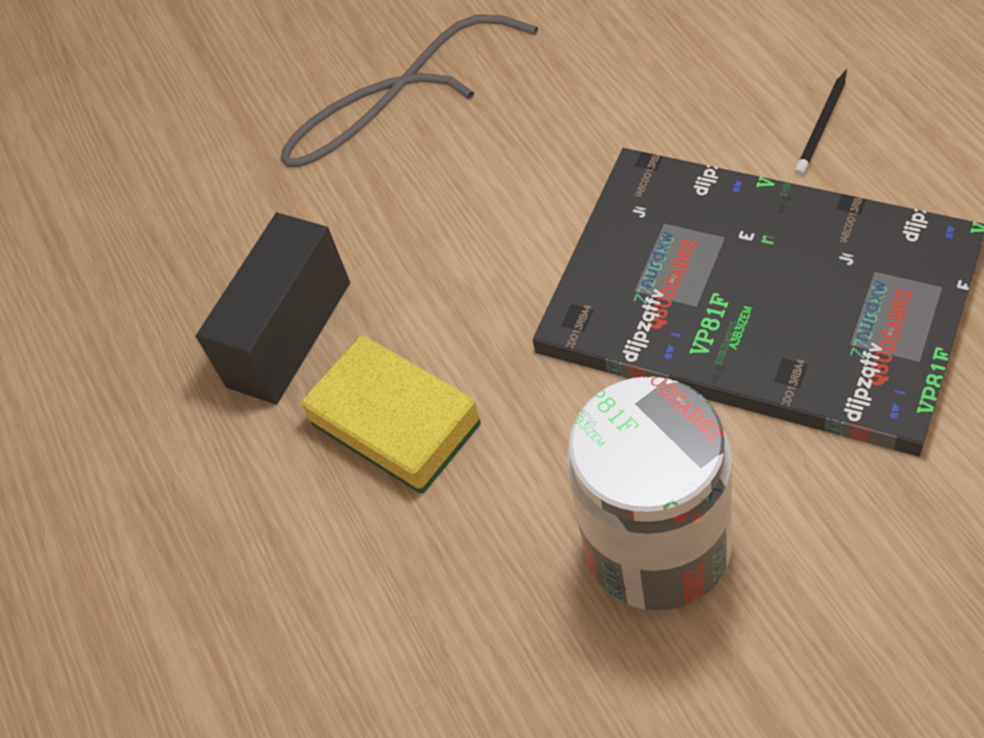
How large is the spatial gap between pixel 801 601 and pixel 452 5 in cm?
56.0

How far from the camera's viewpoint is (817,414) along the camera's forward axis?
31.36 inches

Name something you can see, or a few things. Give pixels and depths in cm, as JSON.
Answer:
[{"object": "jar", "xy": [652, 492], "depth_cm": 66.3}, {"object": "block", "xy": [275, 307], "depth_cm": 84.1}]

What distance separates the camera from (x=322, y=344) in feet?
2.950

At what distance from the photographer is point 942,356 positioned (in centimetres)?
80.4

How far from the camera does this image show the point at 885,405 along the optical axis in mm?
792

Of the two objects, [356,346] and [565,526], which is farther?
[356,346]

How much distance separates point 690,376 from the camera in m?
0.823

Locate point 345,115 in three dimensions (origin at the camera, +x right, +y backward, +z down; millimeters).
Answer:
(-111, -1012, -192)

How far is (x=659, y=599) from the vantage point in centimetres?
74.2

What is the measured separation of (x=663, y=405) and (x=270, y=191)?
0.413 m

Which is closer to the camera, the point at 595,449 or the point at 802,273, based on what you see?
the point at 595,449

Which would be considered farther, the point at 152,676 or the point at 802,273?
the point at 802,273

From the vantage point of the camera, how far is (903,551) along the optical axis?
75.9 cm

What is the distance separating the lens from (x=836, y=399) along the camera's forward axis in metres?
0.799

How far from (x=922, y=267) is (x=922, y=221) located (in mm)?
37

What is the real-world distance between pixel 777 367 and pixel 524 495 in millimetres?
173

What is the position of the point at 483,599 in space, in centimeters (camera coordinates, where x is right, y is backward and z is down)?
(-0.5, -78.1, 13.4)
